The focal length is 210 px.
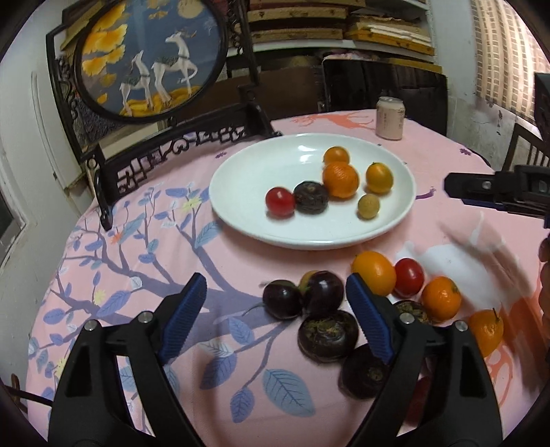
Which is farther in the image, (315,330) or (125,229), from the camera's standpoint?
(125,229)

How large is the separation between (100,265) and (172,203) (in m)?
0.149

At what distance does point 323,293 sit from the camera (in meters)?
0.125

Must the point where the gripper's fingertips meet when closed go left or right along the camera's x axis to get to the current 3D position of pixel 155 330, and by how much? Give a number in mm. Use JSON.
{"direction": "left", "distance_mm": 46}

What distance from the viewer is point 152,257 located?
21.8 centimetres

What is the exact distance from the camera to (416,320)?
65mm

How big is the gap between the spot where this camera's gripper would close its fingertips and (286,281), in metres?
0.023

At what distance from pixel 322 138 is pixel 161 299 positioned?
335mm

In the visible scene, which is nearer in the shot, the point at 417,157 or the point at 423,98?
the point at 417,157

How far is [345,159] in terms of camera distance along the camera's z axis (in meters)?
0.275

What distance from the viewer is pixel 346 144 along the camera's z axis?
1.062 ft

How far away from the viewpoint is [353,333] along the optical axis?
0.116m

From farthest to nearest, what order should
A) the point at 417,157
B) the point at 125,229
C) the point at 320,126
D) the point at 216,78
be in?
the point at 320,126 > the point at 216,78 > the point at 417,157 > the point at 125,229

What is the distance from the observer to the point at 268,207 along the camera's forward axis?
22.0 cm

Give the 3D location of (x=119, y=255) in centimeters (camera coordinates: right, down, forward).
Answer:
(-21.4, 5.1, 22.9)

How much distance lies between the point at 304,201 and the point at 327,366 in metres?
0.158

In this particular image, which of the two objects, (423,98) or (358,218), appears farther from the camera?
(423,98)

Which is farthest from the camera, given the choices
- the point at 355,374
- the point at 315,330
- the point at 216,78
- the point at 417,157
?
the point at 216,78

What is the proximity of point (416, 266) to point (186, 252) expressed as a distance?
0.224 metres

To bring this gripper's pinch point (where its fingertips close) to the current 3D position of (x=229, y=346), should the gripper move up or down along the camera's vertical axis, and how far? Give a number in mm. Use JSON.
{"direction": "down", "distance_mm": 63}

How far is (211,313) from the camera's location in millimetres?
159

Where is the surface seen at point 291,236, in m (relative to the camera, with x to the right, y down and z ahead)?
(0.016, 0.018, 0.206)

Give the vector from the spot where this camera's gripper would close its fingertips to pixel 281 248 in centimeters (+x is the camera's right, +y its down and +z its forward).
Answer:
(0.6, -0.5, 7.5)

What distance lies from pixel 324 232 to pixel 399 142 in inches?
12.86

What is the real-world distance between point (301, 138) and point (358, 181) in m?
0.158

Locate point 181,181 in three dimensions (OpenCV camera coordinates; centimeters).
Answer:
(-16.7, -6.5, 34.8)

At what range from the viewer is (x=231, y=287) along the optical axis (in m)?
0.177
